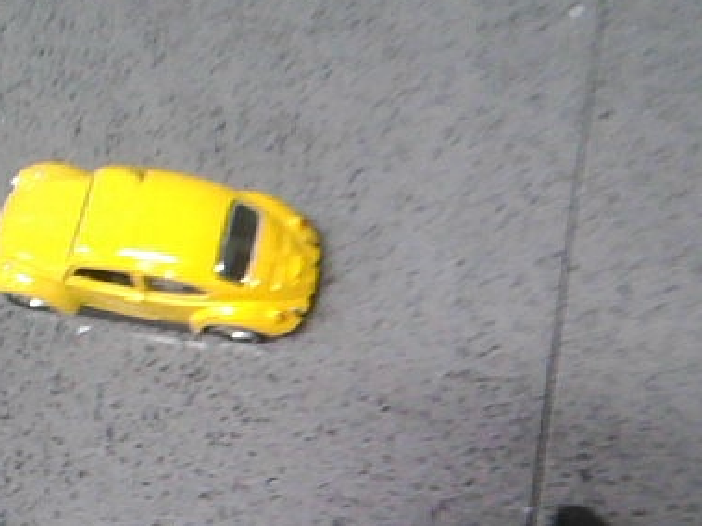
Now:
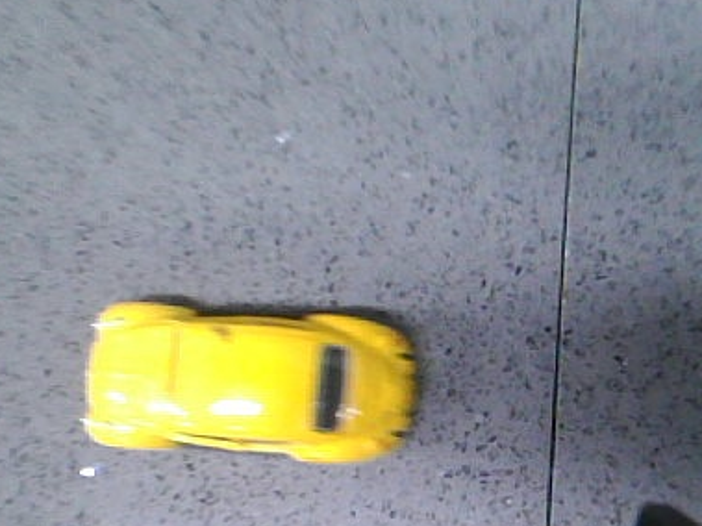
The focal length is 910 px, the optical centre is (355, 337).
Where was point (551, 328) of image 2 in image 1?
[557, 258]
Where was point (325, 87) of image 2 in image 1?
[369, 30]
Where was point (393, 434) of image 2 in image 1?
moved
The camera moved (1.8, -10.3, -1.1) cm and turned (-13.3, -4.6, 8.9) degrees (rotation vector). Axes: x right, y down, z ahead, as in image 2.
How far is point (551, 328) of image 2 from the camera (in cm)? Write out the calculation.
Same point in image 1: (557, 258)
Lens distortion: small
Corrected for the turn = (557, 258) rotated by (13.3, 4.6, -8.9) degrees = (615, -6)
Parallax in y = -6 - 328 = -334 px
Pixels from centre = -6 - 337 = -343 px
Depth = (focal length * move down - pixels from centre * move ahead) / parallax = (910 * (-10.3) - (-343) * (-1.1)) / (-334) = (-9373 - 377.3) / (-334) = -9750.3 / (-334) = 29.2 cm
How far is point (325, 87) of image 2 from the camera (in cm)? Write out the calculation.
Same point in image 1: (369, 30)
Lens distortion: small
Corrected for the turn = (369, 30) rotated by (13.3, 4.6, -8.9) degrees = (377, -235)
Parallax in y = -235 - 87 = -322 px
Pixels from centre = -235 - 337 = -572 px
Depth = (focal length * move down - pixels from centre * move ahead) / parallax = (910 * (-10.3) - (-572) * (-1.1)) / (-322) = (-9373 - 629.2) / (-322) = -10002.2 / (-322) = 31.1 cm
